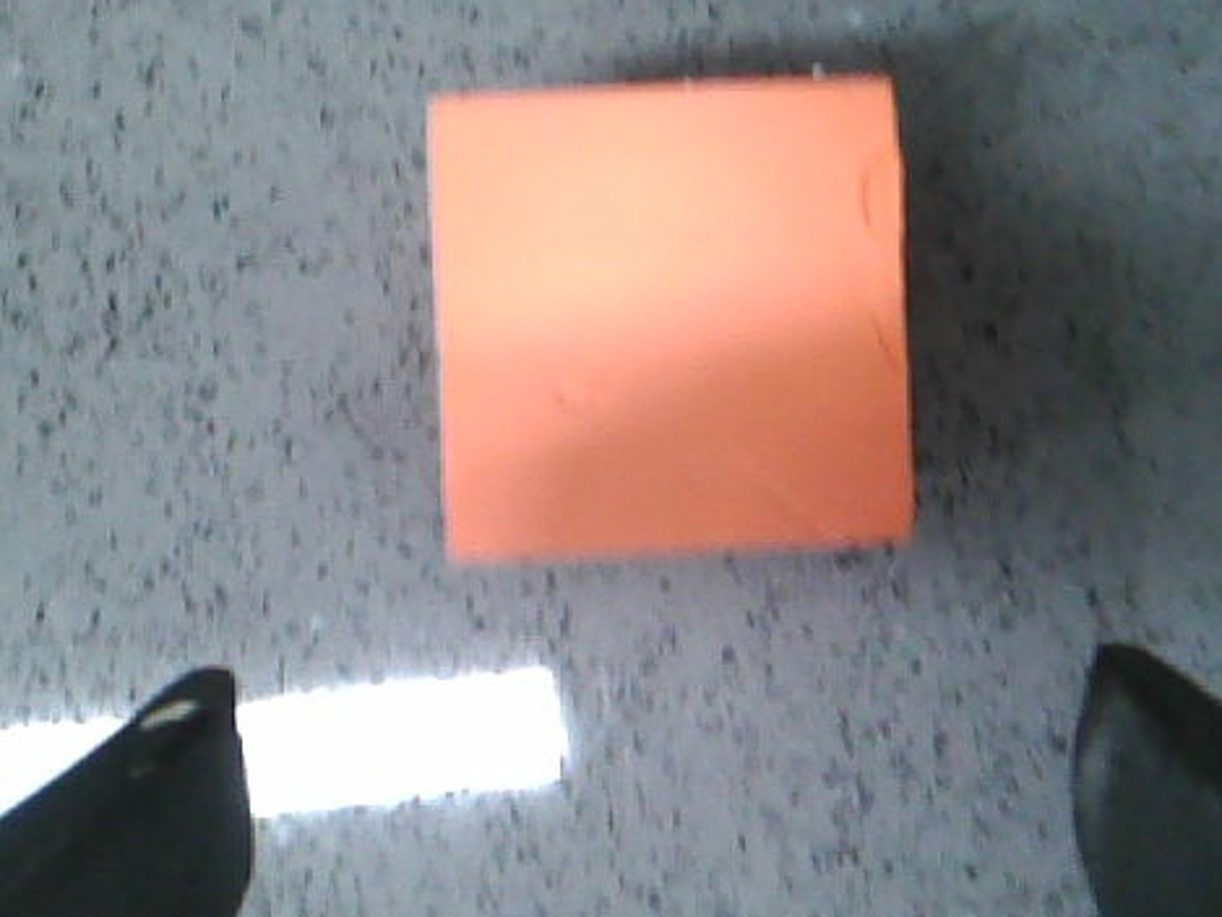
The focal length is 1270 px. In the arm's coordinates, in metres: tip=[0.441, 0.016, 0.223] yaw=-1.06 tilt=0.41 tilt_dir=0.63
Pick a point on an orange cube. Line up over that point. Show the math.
Orange cube: at (676, 376)
Spot straight below the gripper: (712, 619)
Gap right in the image ≈ -0.002 m
Gap up in the image ≈ 0.038 m
Image right, in the arm's axes = (cos(yaw), sin(yaw)) = (cos(-1.06), sin(-1.06)) = (0.489, -0.872)
Image up, in the arm's axes = (-sin(yaw), cos(yaw)) = (0.872, 0.489)
Move = gap right · image right + gap up · image up = -0.002 · (0.489, -0.872) + 0.038 · (0.872, 0.489) = (0.032, 0.020) m
Target = tip + move = (0.441, 0.016) + (0.032, 0.020) = (0.473, 0.036) m
Length of the move = √(0.032² + 0.020²) = 0.038 m
Lined up to begin with (within 0.02 m)? 0.038 ≥ 0.02, so no
